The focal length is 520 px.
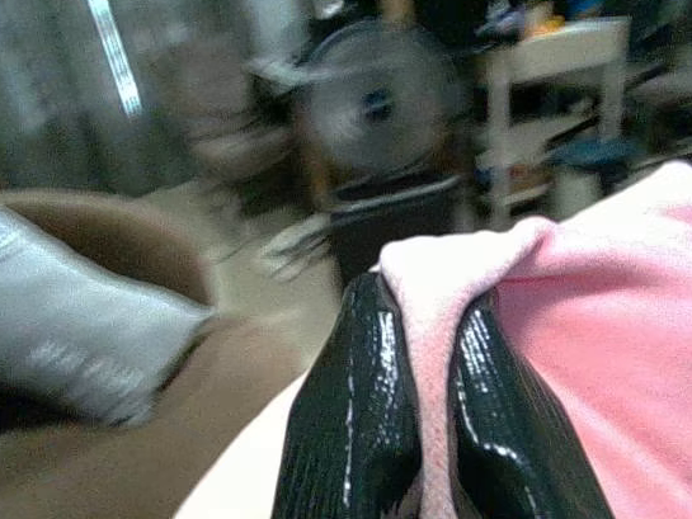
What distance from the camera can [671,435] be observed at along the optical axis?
0.308 feet

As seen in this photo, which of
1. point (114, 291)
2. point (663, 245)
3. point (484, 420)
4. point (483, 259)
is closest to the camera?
point (484, 420)

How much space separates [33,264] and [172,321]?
0.725ft

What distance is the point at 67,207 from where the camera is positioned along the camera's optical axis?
952mm

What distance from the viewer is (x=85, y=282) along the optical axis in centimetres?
82.1

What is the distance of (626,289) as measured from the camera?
10.6 cm

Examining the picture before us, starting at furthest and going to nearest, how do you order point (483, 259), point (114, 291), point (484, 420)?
point (114, 291) > point (483, 259) > point (484, 420)

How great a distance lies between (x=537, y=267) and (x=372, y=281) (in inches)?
1.63

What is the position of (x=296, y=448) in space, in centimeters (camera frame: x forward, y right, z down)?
(6.2, -0.6, 2.2)

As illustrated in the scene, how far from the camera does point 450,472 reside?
0.064 metres

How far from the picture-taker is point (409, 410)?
62 millimetres

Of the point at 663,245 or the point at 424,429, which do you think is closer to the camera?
the point at 424,429

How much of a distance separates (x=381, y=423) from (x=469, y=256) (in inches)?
1.47

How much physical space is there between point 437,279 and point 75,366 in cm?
79.2

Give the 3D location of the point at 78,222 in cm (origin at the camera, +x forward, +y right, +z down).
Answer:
(94.3, -47.9, -6.6)

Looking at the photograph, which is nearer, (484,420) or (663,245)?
(484,420)

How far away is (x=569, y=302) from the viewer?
10.6 cm

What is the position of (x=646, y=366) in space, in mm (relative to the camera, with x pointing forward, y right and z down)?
(100, 59, 21)

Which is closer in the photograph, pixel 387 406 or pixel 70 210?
pixel 387 406

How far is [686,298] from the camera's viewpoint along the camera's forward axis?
105mm

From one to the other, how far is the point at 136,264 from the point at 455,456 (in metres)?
0.969

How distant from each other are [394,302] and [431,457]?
0.071 feet

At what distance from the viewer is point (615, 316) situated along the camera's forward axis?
104mm
